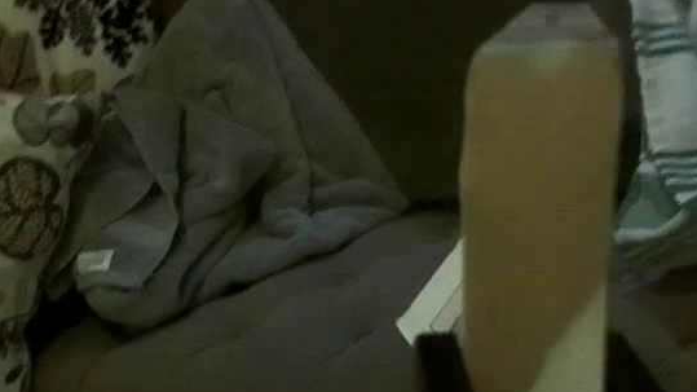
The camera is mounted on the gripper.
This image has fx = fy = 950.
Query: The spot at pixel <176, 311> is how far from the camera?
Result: Approximately 105.4 centimetres.
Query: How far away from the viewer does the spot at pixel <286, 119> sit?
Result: Approximately 115.3 centimetres.
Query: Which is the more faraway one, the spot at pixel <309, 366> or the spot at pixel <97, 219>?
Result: The spot at pixel <97, 219>.
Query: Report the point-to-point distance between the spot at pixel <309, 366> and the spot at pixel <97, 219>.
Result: Approximately 32.3 centimetres.
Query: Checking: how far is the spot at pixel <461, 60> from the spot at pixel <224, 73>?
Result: Approximately 29.2 centimetres.
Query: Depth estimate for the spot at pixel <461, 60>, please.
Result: Approximately 107.1 centimetres.
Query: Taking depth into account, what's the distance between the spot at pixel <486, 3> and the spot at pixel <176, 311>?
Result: Approximately 47.9 centimetres.
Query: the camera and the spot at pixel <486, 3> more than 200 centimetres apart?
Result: No.
